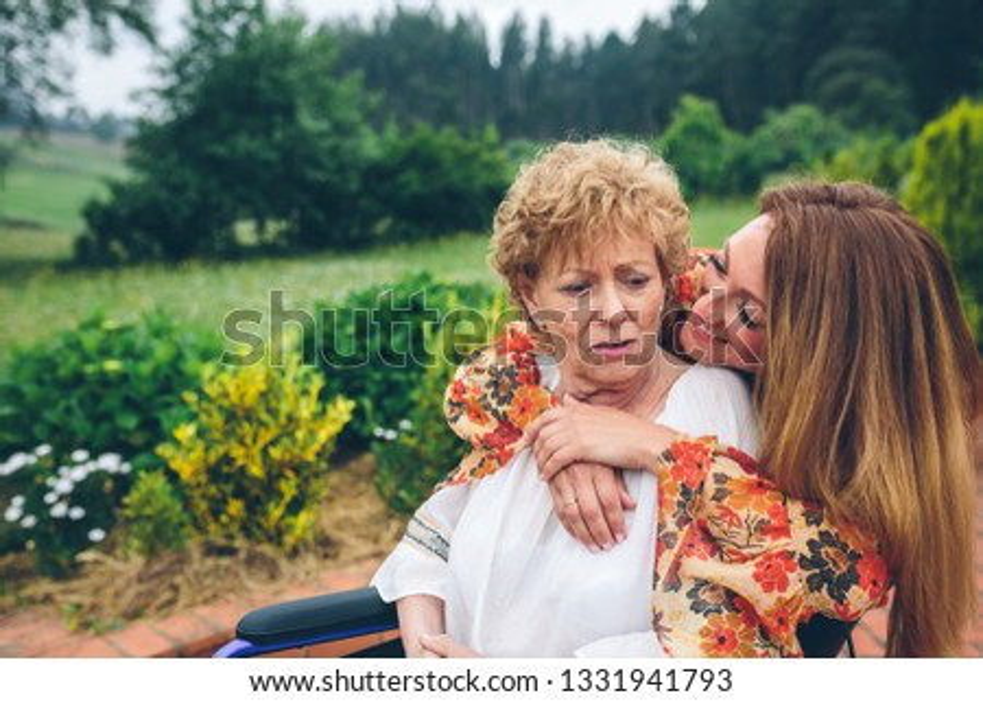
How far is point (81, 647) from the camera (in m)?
2.96
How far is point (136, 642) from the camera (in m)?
2.94
